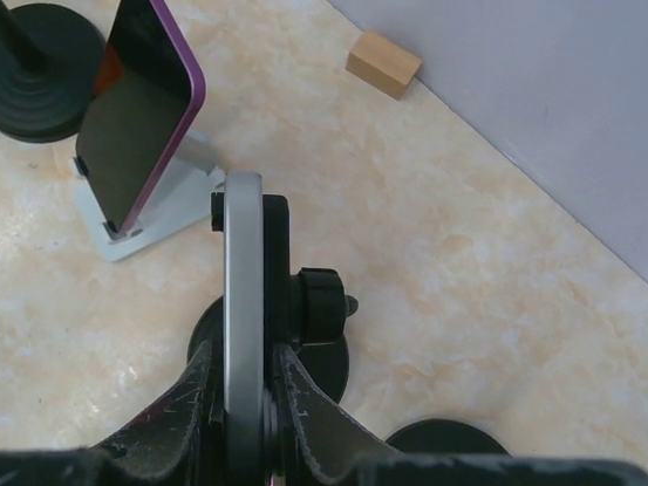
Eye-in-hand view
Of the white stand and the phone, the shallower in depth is the phone.
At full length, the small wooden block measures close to 2.0 inches.
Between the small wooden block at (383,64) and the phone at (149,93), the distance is 8.2 inches.
